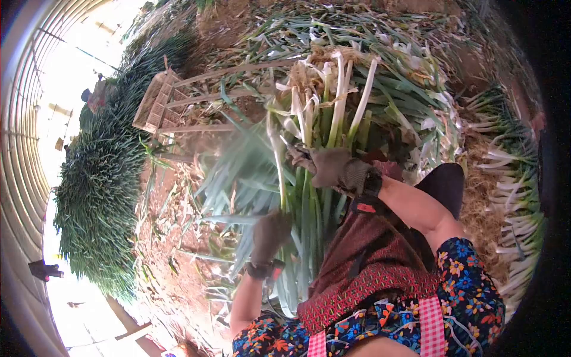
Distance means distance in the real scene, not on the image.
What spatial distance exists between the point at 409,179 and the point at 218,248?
3.499 ft

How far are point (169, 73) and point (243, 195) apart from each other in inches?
47.48

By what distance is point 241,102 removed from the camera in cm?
112.3

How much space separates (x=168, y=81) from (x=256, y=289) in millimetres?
1444

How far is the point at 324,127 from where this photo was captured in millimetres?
570

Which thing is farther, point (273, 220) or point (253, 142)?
point (253, 142)

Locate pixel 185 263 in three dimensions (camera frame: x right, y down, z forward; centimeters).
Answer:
(-62.2, 64.7, 106.1)

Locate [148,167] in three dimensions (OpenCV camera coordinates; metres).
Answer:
(-1.128, -0.036, 1.374)

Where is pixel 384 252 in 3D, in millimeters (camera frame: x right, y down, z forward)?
(249, 180, 323)

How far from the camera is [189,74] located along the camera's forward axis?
146.9 centimetres

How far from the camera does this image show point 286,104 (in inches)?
25.50

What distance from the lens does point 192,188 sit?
1113 mm

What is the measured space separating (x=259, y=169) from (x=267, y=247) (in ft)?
0.927

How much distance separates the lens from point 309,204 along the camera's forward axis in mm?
486

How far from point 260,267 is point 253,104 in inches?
39.02

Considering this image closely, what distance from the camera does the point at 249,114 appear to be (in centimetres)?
110.1

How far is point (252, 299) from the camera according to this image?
330 mm

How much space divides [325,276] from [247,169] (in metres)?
0.422

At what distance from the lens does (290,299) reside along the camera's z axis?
15.62 inches
